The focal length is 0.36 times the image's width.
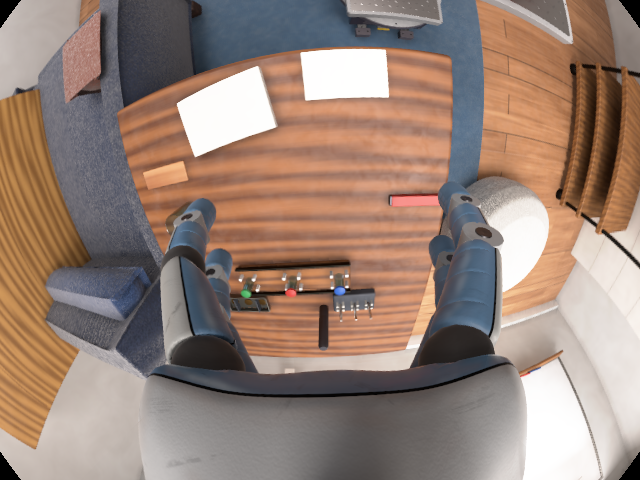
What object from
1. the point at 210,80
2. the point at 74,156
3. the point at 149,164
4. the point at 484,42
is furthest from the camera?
the point at 484,42

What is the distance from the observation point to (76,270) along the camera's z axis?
55.4 centimetres

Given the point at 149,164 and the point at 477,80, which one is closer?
the point at 149,164

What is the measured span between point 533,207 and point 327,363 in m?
2.05

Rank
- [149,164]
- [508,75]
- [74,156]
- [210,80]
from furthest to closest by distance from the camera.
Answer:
1. [508,75]
2. [74,156]
3. [149,164]
4. [210,80]

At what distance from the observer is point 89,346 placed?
455 millimetres

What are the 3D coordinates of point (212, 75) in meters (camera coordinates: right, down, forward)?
(-0.217, -0.331, 0.348)

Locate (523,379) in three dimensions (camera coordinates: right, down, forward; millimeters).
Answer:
(1932, 1325, 1290)

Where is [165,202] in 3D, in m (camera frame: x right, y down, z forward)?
(-0.400, -0.097, 0.501)

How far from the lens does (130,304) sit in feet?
1.73

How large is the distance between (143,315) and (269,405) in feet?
2.49

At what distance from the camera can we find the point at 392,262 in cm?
58.8

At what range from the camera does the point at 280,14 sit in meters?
0.73

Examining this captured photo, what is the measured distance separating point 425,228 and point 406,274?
150 millimetres

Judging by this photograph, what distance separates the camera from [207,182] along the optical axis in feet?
1.56

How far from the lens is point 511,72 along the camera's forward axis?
0.78 meters

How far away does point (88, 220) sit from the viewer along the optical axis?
0.73 meters

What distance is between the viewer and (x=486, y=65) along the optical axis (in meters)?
0.80

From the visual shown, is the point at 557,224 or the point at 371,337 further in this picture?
the point at 557,224

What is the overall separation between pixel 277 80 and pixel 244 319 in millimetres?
710

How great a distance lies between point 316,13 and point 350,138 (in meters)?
0.95

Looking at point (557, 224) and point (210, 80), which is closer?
point (210, 80)

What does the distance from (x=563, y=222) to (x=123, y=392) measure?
13.719ft
